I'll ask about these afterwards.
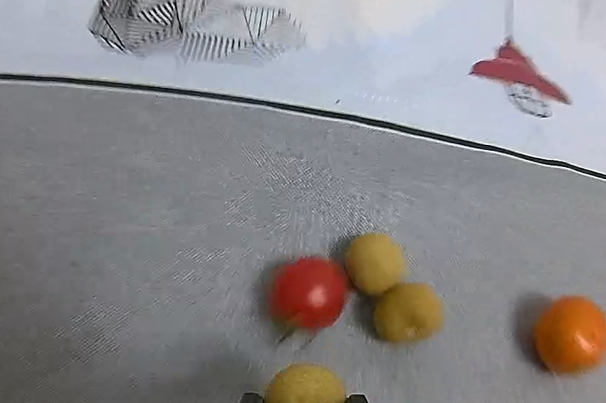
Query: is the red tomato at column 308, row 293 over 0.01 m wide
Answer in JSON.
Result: {"estimate": true}
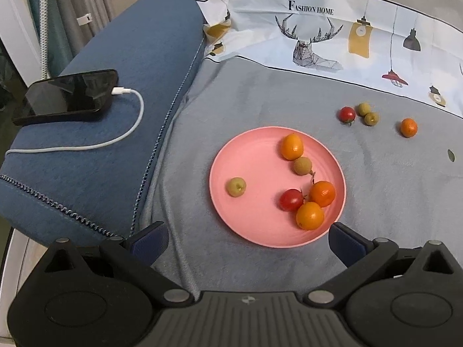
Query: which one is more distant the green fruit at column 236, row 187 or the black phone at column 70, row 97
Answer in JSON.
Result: {"estimate": "green fruit"}
